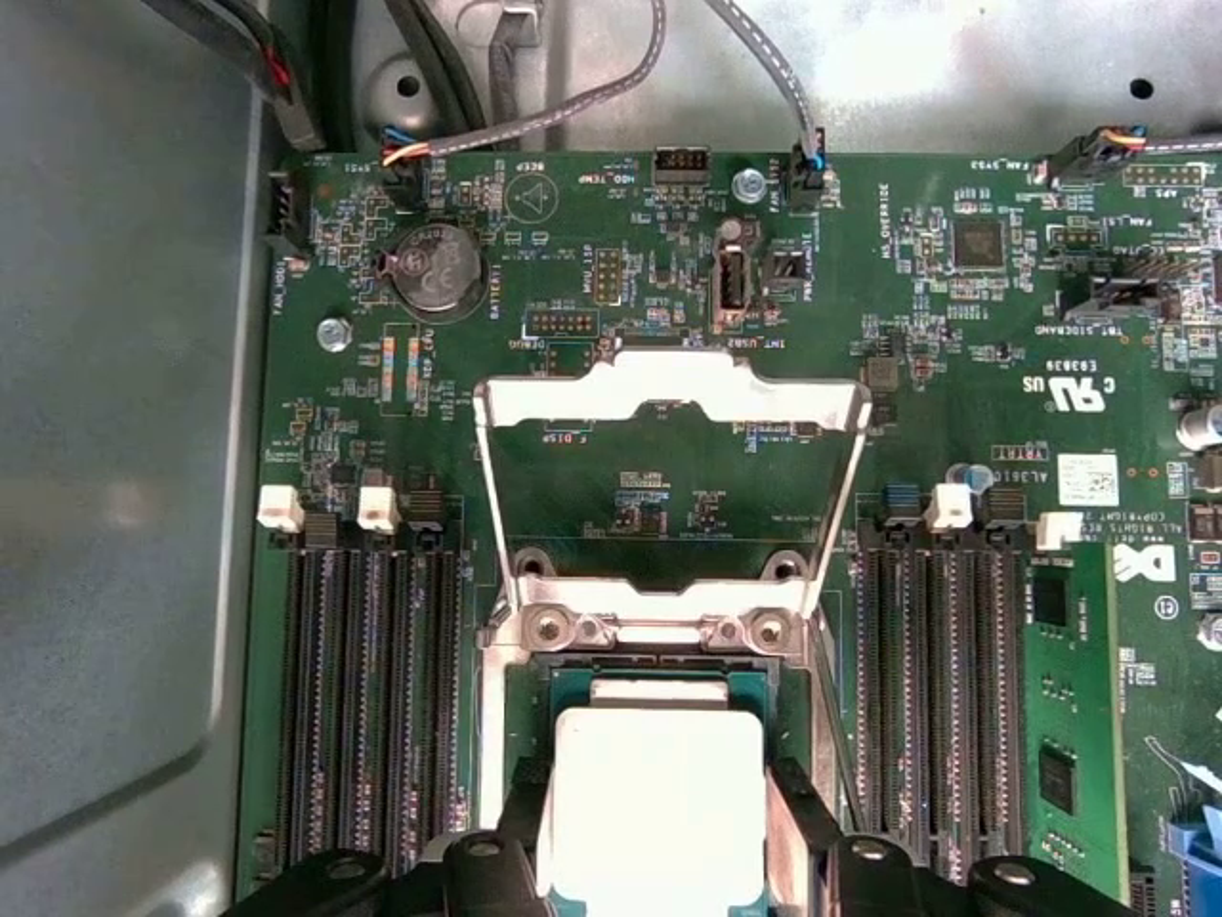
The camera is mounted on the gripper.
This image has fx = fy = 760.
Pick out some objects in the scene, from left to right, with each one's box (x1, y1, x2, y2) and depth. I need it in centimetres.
- black cable: [141, 0, 325, 151]; 13.8 cm
- green motherboard: [237, 151, 1222, 915]; 15.6 cm
- black RAM slot: [275, 552, 304, 871]; 16.2 cm
- black RAM slot: [290, 550, 348, 862]; 16.5 cm
- black cable: [309, 0, 357, 153]; 19.2 cm
- black RAM slot: [340, 550, 393, 854]; 16.4 cm
- black RAM slot: [384, 554, 420, 877]; 16.0 cm
- black cable: [386, 0, 466, 136]; 19.1 cm
- black cable: [411, 0, 487, 130]; 19.1 cm
- grey braided cable: [428, 0, 666, 157]; 15.4 cm
- black RAM slot: [430, 550, 464, 833]; 16.3 cm
- black cable: [489, 11, 527, 151]; 19.5 cm
- black RAM slot: [855, 550, 886, 833]; 16.2 cm
- black RAM slot: [951, 552, 981, 883]; 15.9 cm
- black RAM slot: [980, 550, 1025, 856]; 15.6 cm

